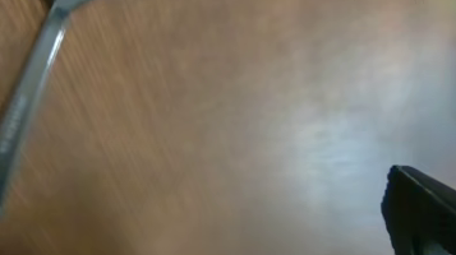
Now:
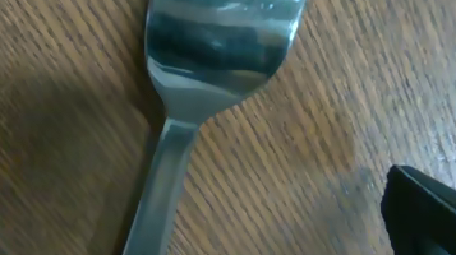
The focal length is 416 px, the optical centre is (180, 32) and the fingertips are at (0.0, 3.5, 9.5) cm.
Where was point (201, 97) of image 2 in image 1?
out of view
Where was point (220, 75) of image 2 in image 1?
out of view
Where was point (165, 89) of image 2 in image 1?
out of view
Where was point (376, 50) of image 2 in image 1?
out of view
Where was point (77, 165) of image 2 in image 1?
out of view
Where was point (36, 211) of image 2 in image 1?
out of view
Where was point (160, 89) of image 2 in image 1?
out of view
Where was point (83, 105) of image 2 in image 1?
out of view
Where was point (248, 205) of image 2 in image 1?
[94, 69]
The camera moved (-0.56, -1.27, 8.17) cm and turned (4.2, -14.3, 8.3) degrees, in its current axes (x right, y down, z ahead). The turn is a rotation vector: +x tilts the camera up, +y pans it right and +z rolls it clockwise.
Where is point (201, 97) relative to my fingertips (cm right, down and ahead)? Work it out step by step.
Match in image 1: out of view, so can't triangulate
Depth ≈ 8.2 cm
Right of the camera = (x − centre x) × depth / focal length = (201 − 180) × 8.2 / 416 = 0.4 cm
Down from the camera = (y − centre y) × depth / focal length = (97 − 32) × 8.2 / 416 = 1.3 cm
From the fingertips = (right, down, depth) − fingertips = (0.4, 1.3, 8.2) − (0.0, 3.5, 9.5) = (0.4, -2.2, -1.3) cm
Between the fingers? no
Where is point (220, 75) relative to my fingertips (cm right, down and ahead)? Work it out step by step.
Match in image 1: out of view, so can't triangulate
Depth ≈ 7.9 cm
Right of the camera = (x − centre x) × depth / focal length = (220 − 180) × 7.9 / 416 = 0.8 cm
Down from the camera = (y − centre y) × depth / focal length = (75 − 32) × 7.9 / 416 = 0.8 cm
From the fingertips = (right, down, depth) − fingertips = (0.8, 0.8, 7.9) − (0.0, 3.5, 9.5) = (0.8, -2.7, -1.6) cm
Between the fingers? no
